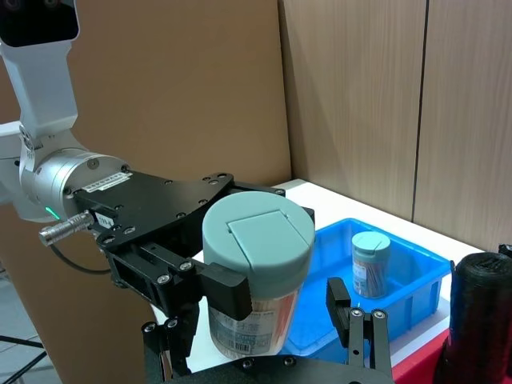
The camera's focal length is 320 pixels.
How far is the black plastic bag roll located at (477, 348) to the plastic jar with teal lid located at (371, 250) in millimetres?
176
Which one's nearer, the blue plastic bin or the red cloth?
red cloth
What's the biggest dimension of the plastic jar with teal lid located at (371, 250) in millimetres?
91
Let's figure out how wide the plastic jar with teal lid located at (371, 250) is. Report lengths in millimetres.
43
